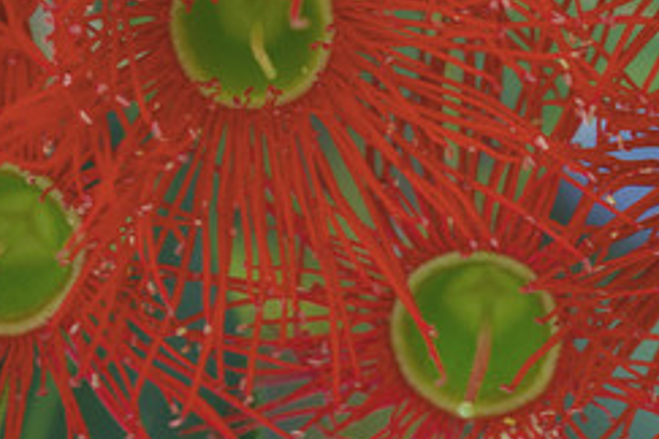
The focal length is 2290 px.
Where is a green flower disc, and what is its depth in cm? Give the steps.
Position in the image: (475, 334)
Edges: (429, 264), (522, 405)
Apparent span = sqrt((522 - 429)^2 + (405 - 264)^2) = 169 px
Physical span ≈ 1.3 cm
Depth = focal length * physical span / apparent span = 2290 * 1.3 / 169 = 17.6 cm
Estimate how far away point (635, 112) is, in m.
0.161
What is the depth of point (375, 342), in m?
0.176
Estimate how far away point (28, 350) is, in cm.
17.3
